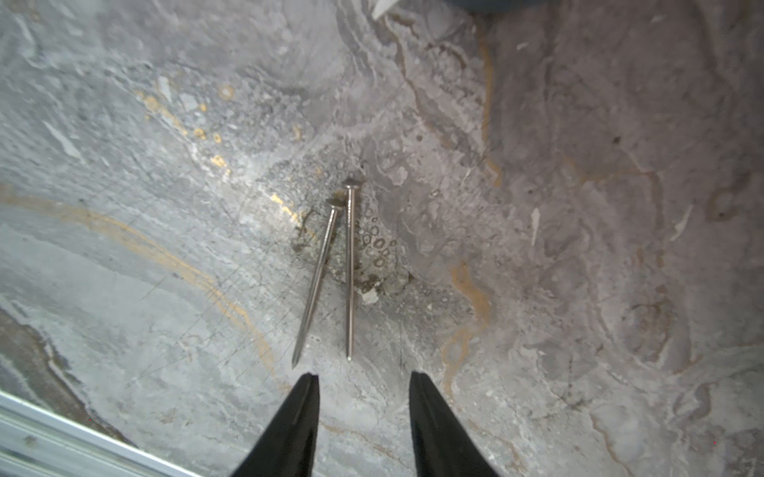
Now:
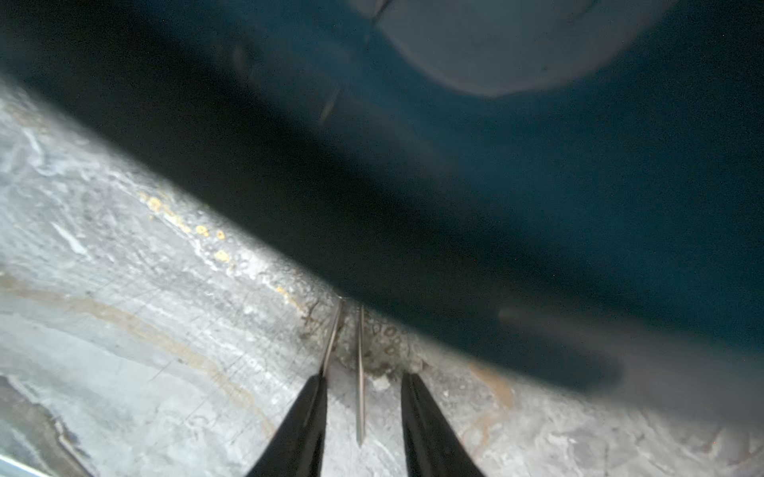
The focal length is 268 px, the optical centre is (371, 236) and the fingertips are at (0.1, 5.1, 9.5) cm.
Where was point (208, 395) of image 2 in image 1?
[203, 312]
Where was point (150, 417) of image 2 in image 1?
[143, 337]
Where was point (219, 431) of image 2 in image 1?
[212, 351]
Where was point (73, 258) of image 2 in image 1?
[66, 161]
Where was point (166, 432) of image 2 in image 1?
[159, 353]
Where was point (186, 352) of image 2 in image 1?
[182, 266]
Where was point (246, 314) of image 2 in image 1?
[241, 224]
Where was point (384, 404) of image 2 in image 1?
[372, 318]
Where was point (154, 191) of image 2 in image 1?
[151, 89]
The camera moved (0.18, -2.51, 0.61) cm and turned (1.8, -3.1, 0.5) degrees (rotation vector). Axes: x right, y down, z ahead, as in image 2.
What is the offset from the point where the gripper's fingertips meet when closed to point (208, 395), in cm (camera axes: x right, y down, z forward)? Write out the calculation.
Same point in image 1: (203, 312)
Lens distortion: small
Corrected for the turn = (203, 312) rotated by (-1.8, 3.1, -0.5) degrees = (222, 320)
Parallax in y = 320 - 395 = -75 px
Pixels from centre = 320 - 236 = 84 px
Depth = (focal length * move down - pixels from centre * move ahead) / parallax = (268 * (-2.51) - 84 * 0.61) / (-75) = (-672.68 - 51.24) / (-75) = -723.92 / (-75) = 9.7 cm
Right of the camera: about -5.9 cm
Down from the camera: about 5.3 cm
Offset = (right, down, depth) - fingertips = (-5.9, 5.3, 9.7) - (0.1, 5.1, 9.5) = (-6.0, 0.2, 0.2) cm
Would closing now pinch that exact spot? no
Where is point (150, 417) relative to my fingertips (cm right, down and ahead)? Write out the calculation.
Same point in image 1: (143, 337)
Lens distortion: small
Corrected for the turn = (143, 337) rotated by (-1.8, 3.1, -0.5) degrees = (165, 344)
Parallax in y = 344 - 417 = -73 px
Pixels from centre = 344 - 236 = 108 px
Depth = (focal length * move down - pixels from centre * move ahead) / parallax = (268 * (-2.51) - 108 * 0.61) / (-73) = (-672.68 - 65.88) / (-73) = -738.56 / (-73) = 10.1 cm
Right of the camera: about -8.4 cm
Down from the camera: about 6.4 cm
Offset = (right, down, depth) - fingertips = (-8.4, 6.4, 10.1) - (0.1, 5.1, 9.5) = (-8.5, 1.3, 0.6) cm
Would closing now pinch that exact spot? no
